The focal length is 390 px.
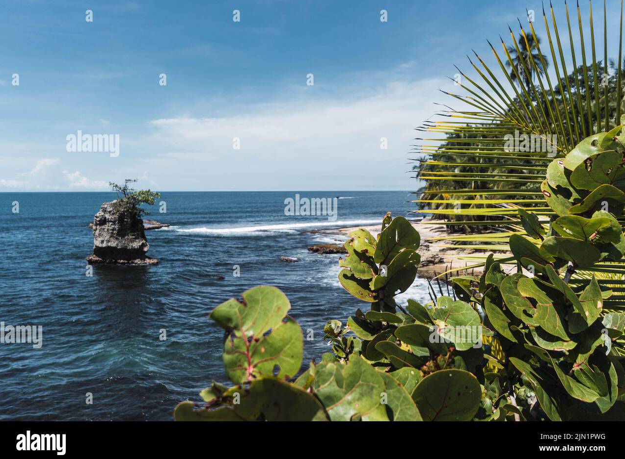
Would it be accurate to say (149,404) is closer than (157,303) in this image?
Yes

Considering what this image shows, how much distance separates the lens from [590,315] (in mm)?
1059

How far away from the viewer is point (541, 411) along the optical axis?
1273 millimetres

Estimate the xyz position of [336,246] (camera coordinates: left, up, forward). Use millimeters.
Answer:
(-2865, -2071, 47133)

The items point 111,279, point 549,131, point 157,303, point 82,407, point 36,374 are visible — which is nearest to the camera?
point 549,131

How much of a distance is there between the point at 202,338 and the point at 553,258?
21576 mm

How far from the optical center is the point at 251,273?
3612 cm

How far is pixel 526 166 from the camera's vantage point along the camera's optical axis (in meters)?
1.97

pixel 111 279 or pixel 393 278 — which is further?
pixel 111 279

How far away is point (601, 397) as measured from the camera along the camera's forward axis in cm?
107

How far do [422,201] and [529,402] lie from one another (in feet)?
2.80

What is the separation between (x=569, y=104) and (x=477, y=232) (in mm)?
38369

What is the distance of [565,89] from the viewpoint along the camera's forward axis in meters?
2.29

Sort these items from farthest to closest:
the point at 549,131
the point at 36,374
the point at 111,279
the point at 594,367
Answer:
1. the point at 111,279
2. the point at 36,374
3. the point at 549,131
4. the point at 594,367

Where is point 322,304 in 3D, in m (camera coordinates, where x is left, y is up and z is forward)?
(-0.65, -4.97, 25.51)

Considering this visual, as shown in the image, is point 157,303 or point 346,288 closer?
point 346,288

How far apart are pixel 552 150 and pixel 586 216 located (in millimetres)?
1040

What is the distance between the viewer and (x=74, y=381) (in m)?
16.9

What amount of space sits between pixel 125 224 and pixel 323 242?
2486 cm

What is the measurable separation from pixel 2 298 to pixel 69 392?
65.5ft

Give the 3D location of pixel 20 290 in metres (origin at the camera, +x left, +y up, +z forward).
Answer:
(24.40, -5.07, 32.25)

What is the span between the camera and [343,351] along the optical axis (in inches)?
93.1

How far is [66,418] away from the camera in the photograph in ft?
45.3
